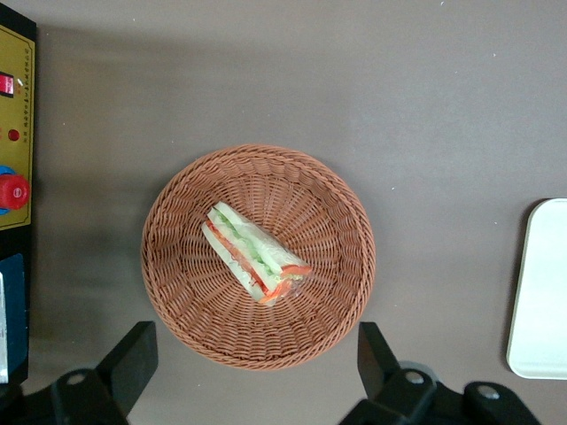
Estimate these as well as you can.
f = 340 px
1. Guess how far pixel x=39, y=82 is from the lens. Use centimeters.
Somewhere near 44.4 cm.
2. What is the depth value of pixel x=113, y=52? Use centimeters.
43.8 cm.
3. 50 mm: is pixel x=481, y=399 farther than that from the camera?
yep
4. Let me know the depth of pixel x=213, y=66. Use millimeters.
That's 439 mm.
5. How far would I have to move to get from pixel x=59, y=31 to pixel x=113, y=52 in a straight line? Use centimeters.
I'd say 7.0 cm.
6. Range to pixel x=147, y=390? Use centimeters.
52.2 cm.
